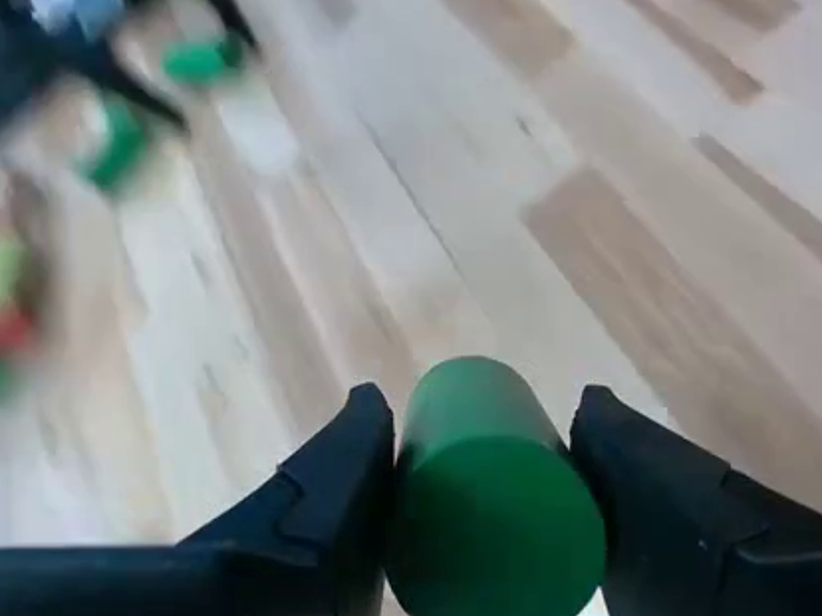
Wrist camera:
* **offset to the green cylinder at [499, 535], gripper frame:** right by 0 millimetres; down by 1 millimetre; back by 28 millimetres
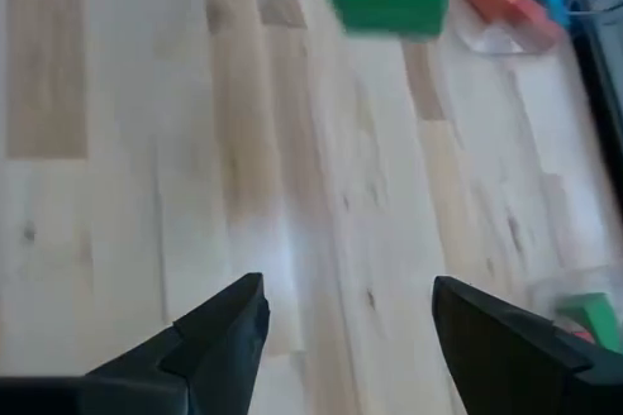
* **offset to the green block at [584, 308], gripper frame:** right by 213 millimetres; down by 131 millimetres; forward by 199 millimetres
